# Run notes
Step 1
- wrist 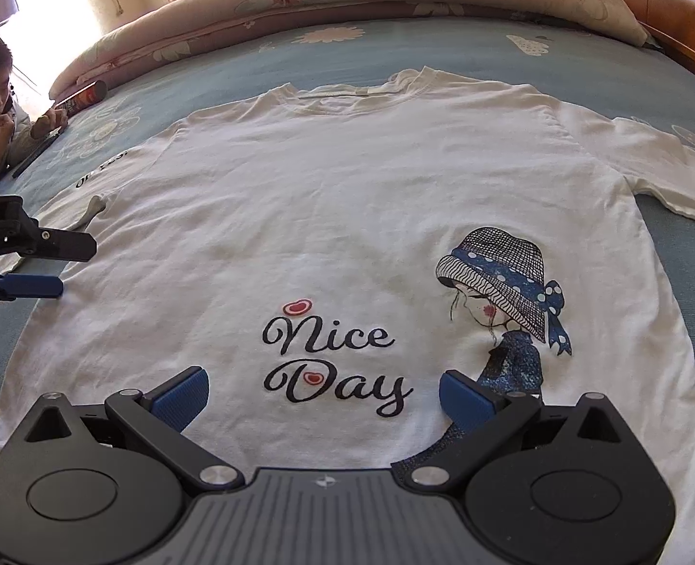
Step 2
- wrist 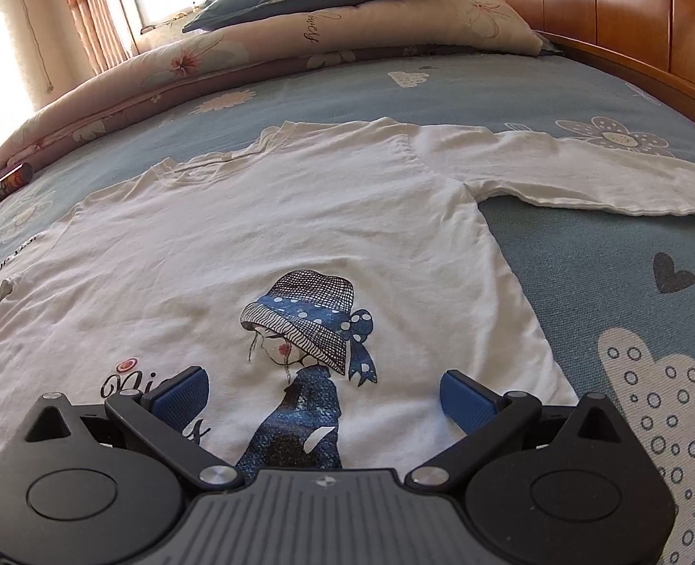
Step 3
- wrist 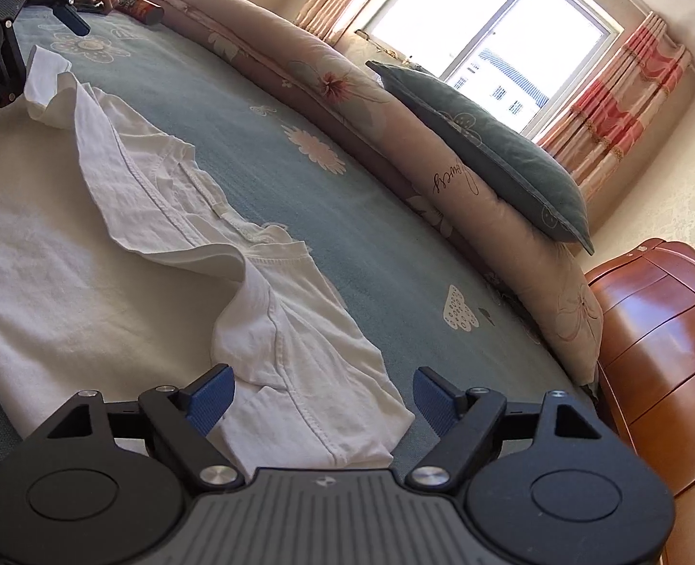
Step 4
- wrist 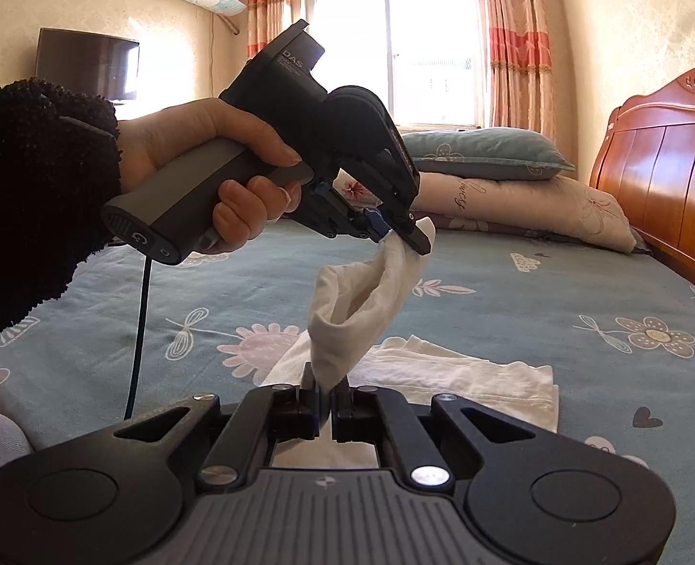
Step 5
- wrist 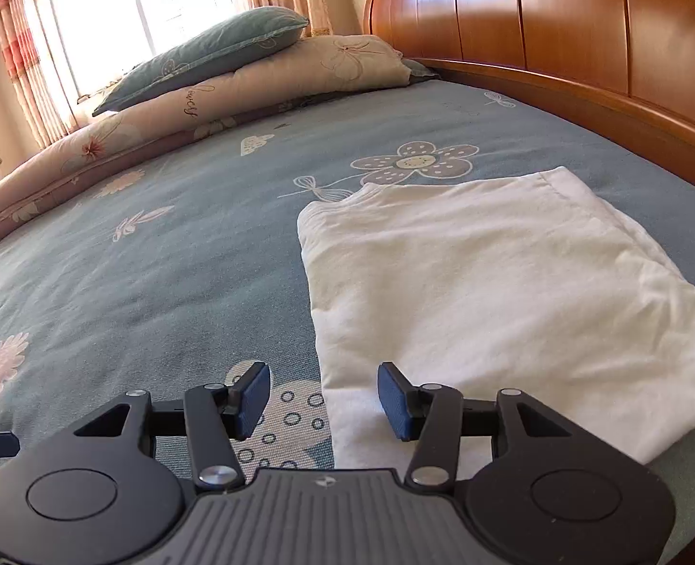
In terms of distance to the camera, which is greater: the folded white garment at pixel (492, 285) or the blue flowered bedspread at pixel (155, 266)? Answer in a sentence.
The blue flowered bedspread, it's more distant.
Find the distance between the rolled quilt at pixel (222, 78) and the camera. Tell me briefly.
81.7 cm or so.
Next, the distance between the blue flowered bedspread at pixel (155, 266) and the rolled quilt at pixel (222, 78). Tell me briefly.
About 72.7 cm, straight-line.
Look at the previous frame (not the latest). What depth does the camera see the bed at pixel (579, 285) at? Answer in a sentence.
The depth is 61.2 cm.
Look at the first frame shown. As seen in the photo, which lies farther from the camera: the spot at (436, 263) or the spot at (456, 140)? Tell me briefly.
Looks like the spot at (456, 140).
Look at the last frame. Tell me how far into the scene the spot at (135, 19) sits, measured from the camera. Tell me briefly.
170.9 cm from the camera.
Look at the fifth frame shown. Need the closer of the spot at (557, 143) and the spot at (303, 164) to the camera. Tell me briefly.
Going with the spot at (557, 143).
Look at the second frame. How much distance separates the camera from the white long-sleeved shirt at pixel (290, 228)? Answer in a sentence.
The camera is 24.9 cm from the white long-sleeved shirt at pixel (290, 228).
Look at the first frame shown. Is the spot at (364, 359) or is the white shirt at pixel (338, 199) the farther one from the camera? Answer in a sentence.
It's the white shirt at pixel (338, 199).
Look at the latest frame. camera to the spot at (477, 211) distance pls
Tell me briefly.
Close to 24.9 cm.
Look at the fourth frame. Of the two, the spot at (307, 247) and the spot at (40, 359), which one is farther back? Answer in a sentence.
The spot at (307, 247) lies farther out.
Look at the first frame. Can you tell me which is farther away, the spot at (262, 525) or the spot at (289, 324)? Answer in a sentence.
It would be the spot at (289, 324).
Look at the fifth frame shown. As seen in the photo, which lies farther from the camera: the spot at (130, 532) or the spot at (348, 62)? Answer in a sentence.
My answer is the spot at (348, 62).
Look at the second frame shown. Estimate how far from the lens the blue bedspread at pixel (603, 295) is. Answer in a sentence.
The camera is 16.6 cm from the blue bedspread at pixel (603, 295).
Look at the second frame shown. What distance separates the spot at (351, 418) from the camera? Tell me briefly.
Looks like 14.5 cm.
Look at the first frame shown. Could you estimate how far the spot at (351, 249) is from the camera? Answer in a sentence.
It's 20.9 cm away.
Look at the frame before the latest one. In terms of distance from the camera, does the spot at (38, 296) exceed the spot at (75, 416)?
No.
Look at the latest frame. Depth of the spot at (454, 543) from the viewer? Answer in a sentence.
It's about 4.1 cm away.
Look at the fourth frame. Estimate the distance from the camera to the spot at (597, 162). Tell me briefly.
Depth: 139.2 cm.
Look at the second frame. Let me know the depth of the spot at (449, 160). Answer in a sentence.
I'd say 28.8 cm.
